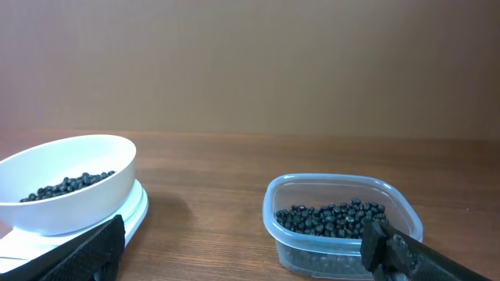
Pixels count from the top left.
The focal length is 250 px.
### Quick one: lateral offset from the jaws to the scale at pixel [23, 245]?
264 mm to the left.

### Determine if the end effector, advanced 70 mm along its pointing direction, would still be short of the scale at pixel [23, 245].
Yes.

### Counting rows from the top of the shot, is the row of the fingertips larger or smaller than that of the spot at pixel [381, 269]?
Smaller.

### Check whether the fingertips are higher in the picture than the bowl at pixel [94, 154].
No.

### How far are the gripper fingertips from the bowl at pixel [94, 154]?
378 mm.

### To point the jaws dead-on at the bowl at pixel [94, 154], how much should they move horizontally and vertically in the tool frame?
238 mm to the left, then 112 mm down.

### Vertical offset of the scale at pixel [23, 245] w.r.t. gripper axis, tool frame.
165 mm down.

